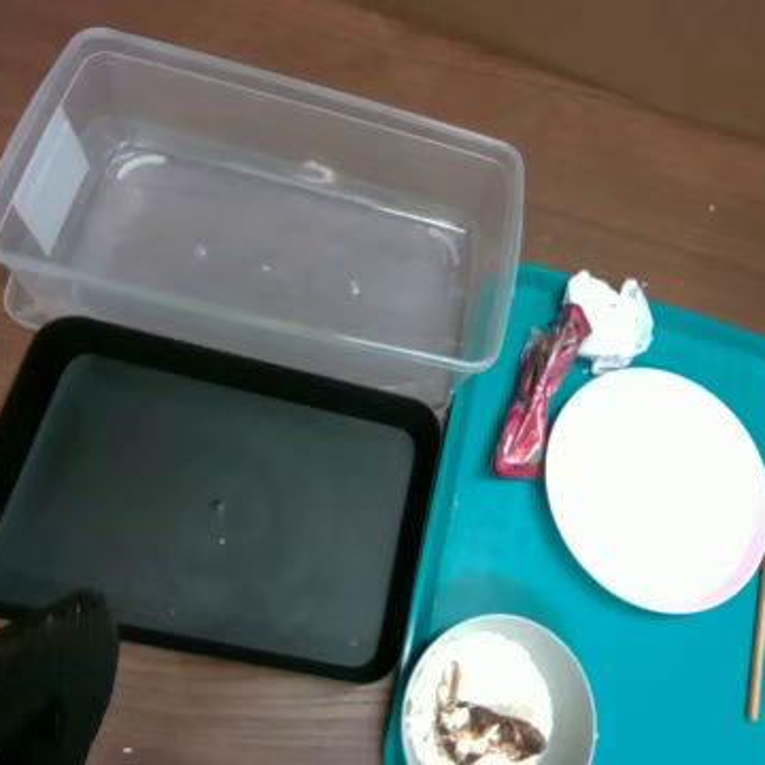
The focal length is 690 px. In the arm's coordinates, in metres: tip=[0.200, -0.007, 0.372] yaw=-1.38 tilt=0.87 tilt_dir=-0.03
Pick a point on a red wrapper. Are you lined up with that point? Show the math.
Red wrapper: pixel (553, 349)
Going straight down, the gripper lands at: (291, 656)
Error right in the picture ~ 0.167 m
Error up in the picture ~ 0.214 m
Picture right, in the arm's axes = (cos(yaw), sin(yaw)) = (cos(-1.38), sin(-1.38)) = (0.190, -0.982)
Picture up, in the arm's axes = (-sin(yaw), cos(yaw)) = (0.982, 0.190)
Move = error right * picture right + error up * picture up = 0.167 * (0.190, -0.982) + 0.214 * (0.982, 0.190) = (0.242, -0.123) m
Goal = tip + move = (0.200, -0.007) + (0.242, -0.123) = (0.442, -0.130) m
Length of the move = sqrt(0.242**2 + (-0.123)**2) = 0.271 m
Lined up (within 0.02 m)? 0.271 >= 0.02, so no
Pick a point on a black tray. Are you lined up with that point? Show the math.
Black tray: pixel (202, 479)
Going straight down, the gripper lands at: (291, 656)
Error right in the picture ~ -0.068 m
Error up in the picture ~ 0.110 m
Picture right, in the arm's axes = (cos(yaw), sin(yaw)) = (cos(-1.38), sin(-1.38)) = (0.190, -0.982)
Picture up, in the arm's axes = (-sin(yaw), cos(yaw)) = (0.982, 0.190)
Move = error right * picture right + error up * picture up = -0.068 * (0.190, -0.982) + 0.110 * (0.982, 0.190) = (0.095, 0.088) m
Goal = tip + move = (0.200, -0.007) + (0.095, 0.088) = (0.295, 0.081) m
Length of the move = sqrt(0.095**2 + 0.088**2) = 0.129 m
Lined up (within 0.02 m)? 0.129 >= 0.02, so no
